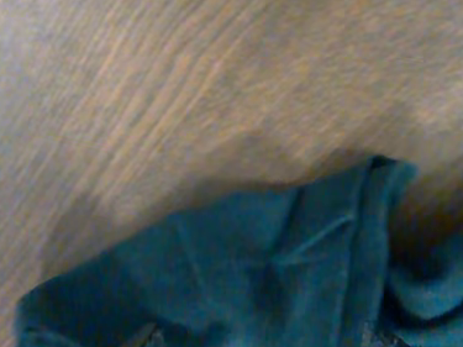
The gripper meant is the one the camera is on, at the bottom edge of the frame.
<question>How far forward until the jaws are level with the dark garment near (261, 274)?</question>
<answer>1.8 inches</answer>
